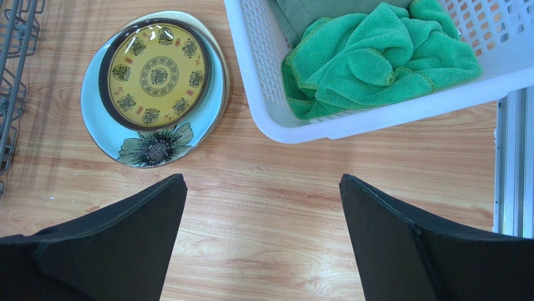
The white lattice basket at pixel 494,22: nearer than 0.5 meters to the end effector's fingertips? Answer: yes
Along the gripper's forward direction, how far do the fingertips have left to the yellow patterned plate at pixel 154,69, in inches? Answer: 8.9
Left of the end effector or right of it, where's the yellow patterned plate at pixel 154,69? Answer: left
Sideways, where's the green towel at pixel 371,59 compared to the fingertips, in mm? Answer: 98 right
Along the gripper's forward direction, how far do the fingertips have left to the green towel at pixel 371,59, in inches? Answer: 5.2
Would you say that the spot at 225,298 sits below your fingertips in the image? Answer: yes
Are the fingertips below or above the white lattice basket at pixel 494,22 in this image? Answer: below
